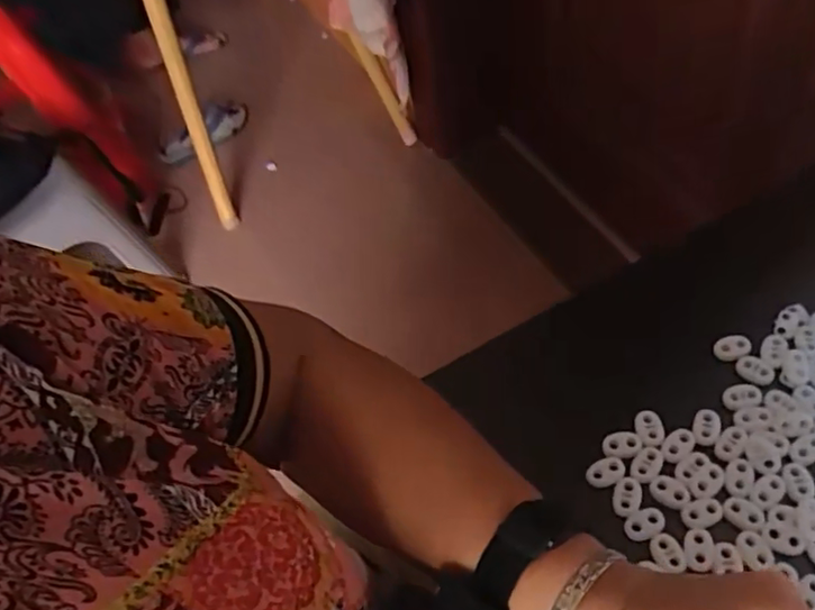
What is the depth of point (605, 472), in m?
0.378
